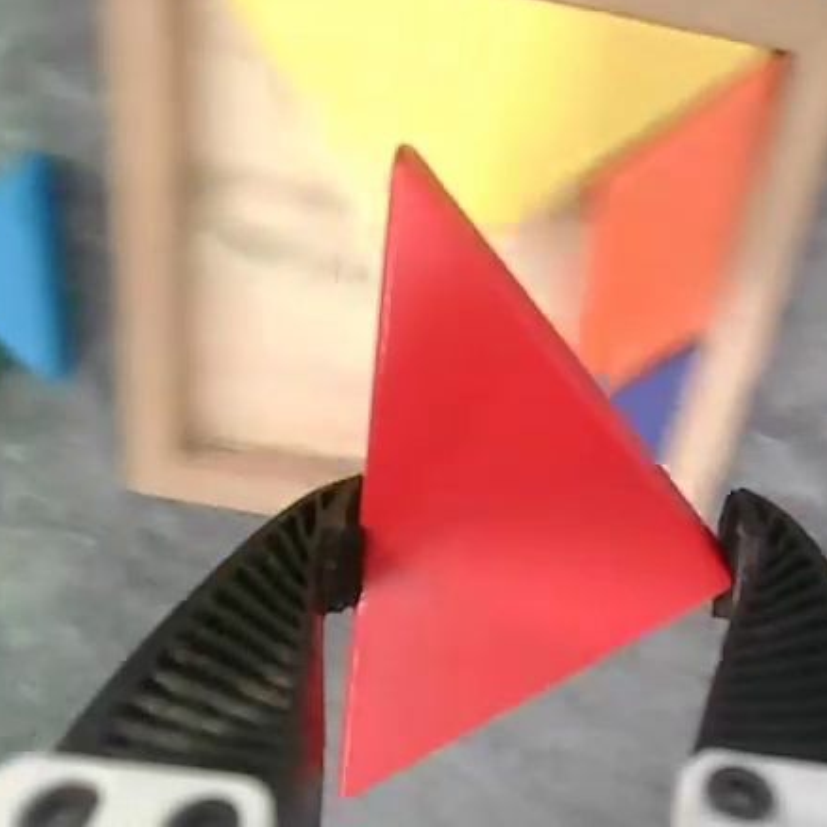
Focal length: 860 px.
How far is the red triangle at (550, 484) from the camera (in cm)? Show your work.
Real size ≈ 4.0 cm
Endpoints: (364, 471), (679, 494)
Apparent size = √((679 − 364)² + (494 − 471)²) = 316 px
Distance from the camera = focal length × real size ÷ apparent size = 860 × 4.0 ÷ 316 = 10.9 cm
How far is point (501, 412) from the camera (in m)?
0.10
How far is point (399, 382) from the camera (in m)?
0.10
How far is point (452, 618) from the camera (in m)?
0.12
